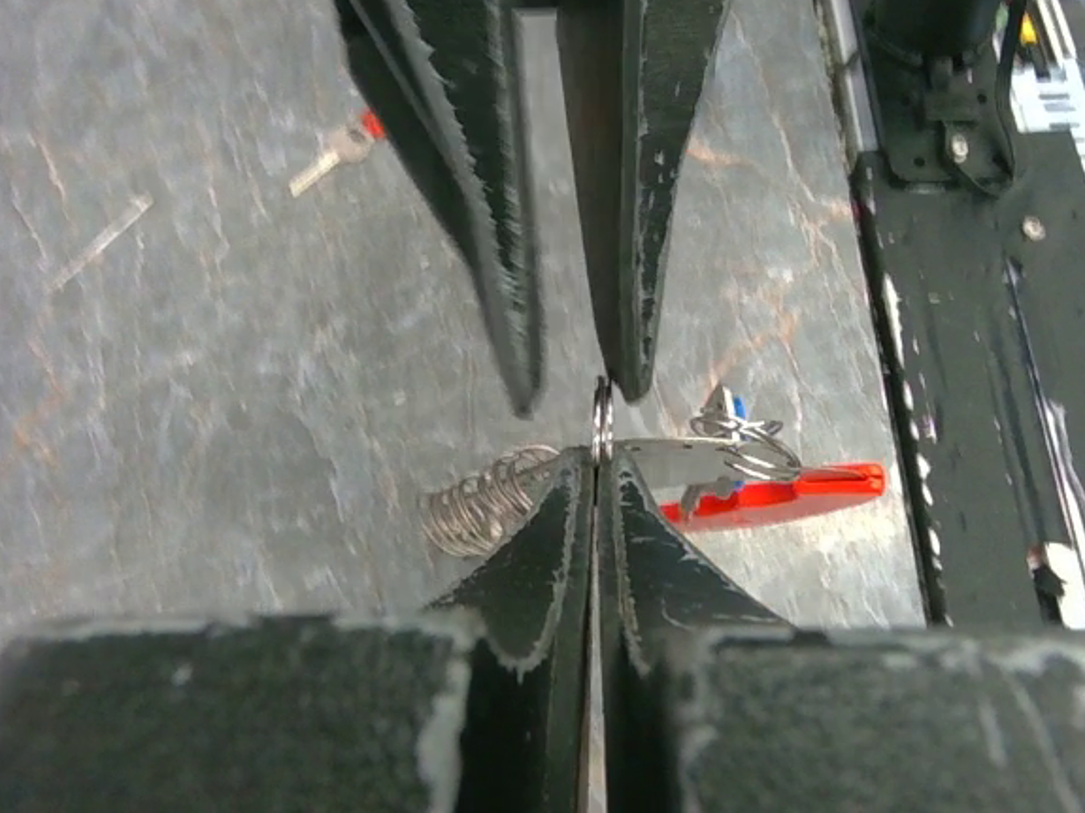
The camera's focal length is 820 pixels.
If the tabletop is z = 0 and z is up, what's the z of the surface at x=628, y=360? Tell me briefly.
It's 9.0 inches up.
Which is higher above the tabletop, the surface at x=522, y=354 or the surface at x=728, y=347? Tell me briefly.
The surface at x=522, y=354 is higher.
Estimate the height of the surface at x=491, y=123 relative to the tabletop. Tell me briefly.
Its height is 10.4 inches.
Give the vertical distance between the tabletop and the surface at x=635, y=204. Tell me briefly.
Its height is 9.8 inches.
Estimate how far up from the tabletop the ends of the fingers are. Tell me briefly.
I'd estimate 8.2 inches.
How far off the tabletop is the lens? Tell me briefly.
It's 13.8 inches up.
